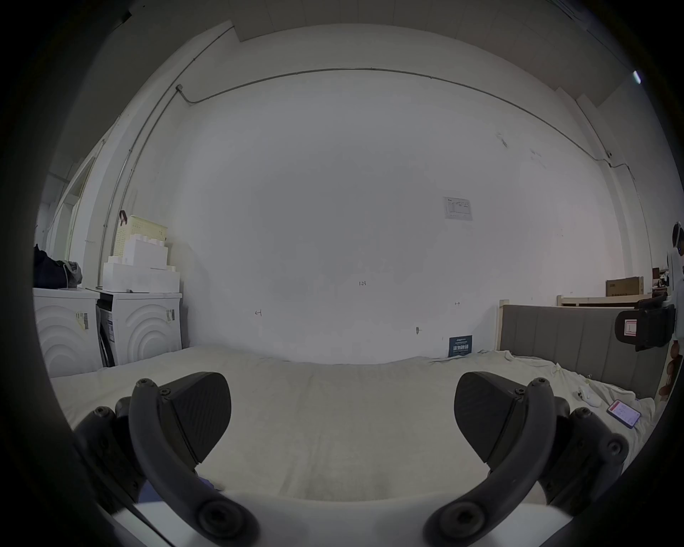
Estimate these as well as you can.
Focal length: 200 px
Query: depth of pixel x=205, y=327
Measure in mm.
Result: approx. 1199 millimetres
Query: depth of pixel x=206, y=335
Measure in mm.
Result: approx. 1192 millimetres
Query: How far off is pixel x=295, y=129 from whoever took this picture? Measure in mm.
Result: approx. 1305 millimetres
Query: how far pixel x=457, y=337 from pixel x=295, y=129
Measure in mm.
Result: approx. 1908 millimetres
Query: How distant is pixel x=506, y=230 from pixel x=206, y=335? Measure in mm.
Result: approx. 2322 millimetres
Query: Is pixel x=457, y=337 less than 2000 millimetres from the camera? Return a boolean.
Result: true
Query: What's the distance to pixel x=388, y=154 from the camera position? Measure in mm.
Result: approx. 1247 millimetres
